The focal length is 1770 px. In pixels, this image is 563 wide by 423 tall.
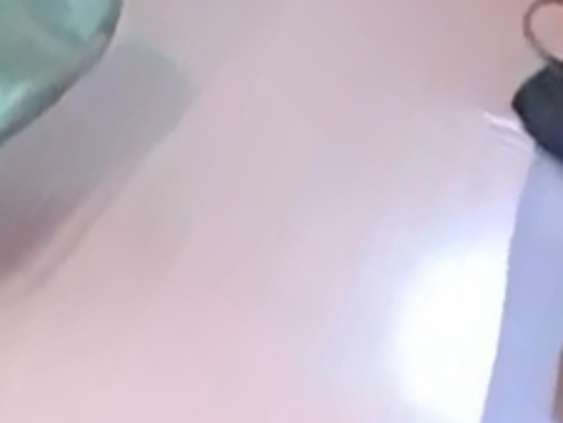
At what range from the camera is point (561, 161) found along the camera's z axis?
1276 millimetres

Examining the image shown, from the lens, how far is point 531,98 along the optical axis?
1.269m

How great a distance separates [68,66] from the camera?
5.597 feet

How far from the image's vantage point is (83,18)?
166.1cm

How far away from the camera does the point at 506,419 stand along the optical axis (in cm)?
138.7

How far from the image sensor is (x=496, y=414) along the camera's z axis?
1.406m

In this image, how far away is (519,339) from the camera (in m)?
1.371
